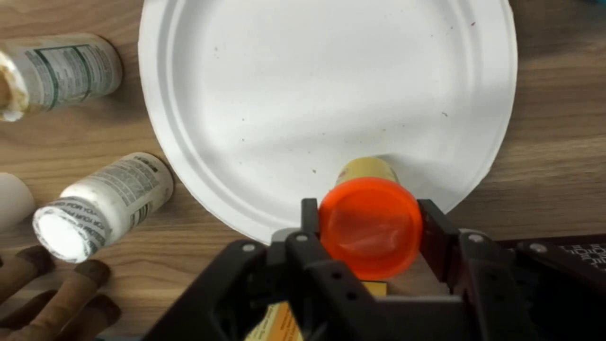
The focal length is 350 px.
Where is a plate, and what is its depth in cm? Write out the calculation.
Pixel: (307, 62)
Edge pixels: (150, 121), (509, 121)
Span in the image = 509 - 150 = 359 px
Actual span ~ 21.6 cm
Distance = focal length * actual span / span in the image = 350 * 21.6 / 359 = 21.1 cm
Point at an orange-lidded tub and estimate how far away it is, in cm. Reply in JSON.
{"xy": [370, 227], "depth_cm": 15.3}
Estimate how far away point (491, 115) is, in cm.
18.4
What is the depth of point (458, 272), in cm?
11.5
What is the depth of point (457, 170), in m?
0.20
